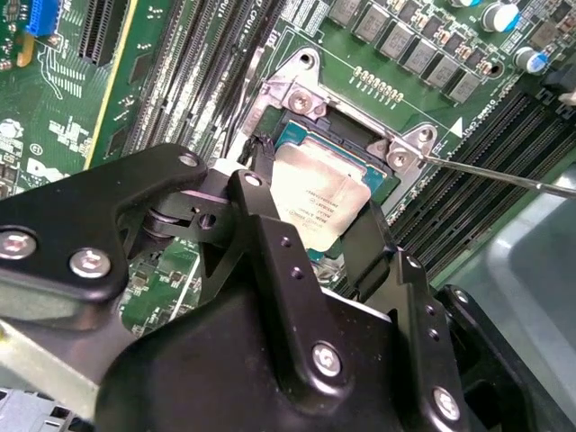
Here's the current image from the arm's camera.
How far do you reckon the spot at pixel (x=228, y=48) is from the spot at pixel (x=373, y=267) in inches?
3.8
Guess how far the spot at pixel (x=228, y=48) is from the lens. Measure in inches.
5.1
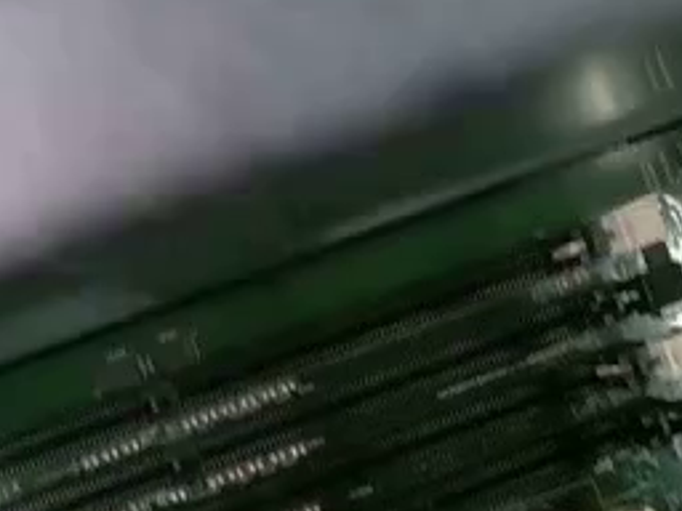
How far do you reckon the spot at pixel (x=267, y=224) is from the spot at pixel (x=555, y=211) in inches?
2.3
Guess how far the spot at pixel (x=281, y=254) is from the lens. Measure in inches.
6.6
